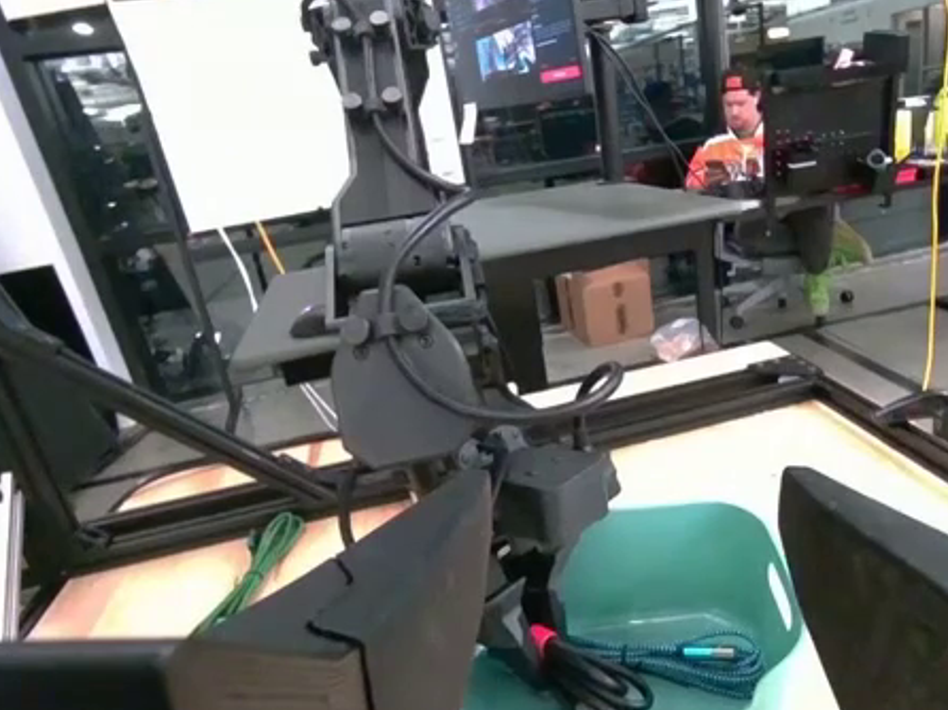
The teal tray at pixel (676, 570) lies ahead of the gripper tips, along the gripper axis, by 27 cm.
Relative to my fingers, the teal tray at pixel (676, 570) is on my right.
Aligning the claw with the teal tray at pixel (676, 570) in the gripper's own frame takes 5 cm right and 22 cm down.
